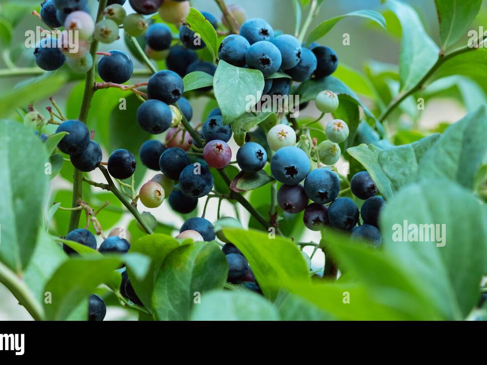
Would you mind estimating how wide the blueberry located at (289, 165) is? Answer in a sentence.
Measured across, the blueberry located at (289, 165) comes to 1.5 cm.
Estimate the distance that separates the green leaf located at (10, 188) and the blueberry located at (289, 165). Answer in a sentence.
As the crow flies, the green leaf located at (10, 188) to the blueberry located at (289, 165) is 10.6 cm.
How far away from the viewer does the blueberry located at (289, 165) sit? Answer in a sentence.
The blueberry located at (289, 165) appears at a camera distance of 32.5 cm.
